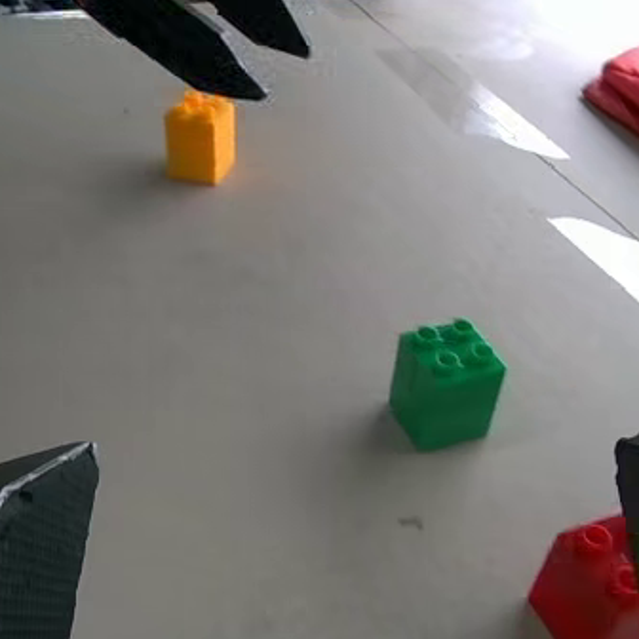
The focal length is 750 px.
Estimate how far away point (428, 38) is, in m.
0.636
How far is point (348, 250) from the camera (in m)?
0.388
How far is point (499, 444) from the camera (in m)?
0.289
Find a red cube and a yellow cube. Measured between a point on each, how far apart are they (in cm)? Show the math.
Red cube: at (594, 594), depth ≈ 21.0 cm
Yellow cube: at (200, 135), depth ≈ 42.1 cm
Gap in the image plane ≈ 24.2 cm
Depth gap = 42.1 - 21.0 = 21.1 cm
Total distance = √(gap in the image plane² + depth gap²) = √(24.2² + 21.1²) = 32.1 cm
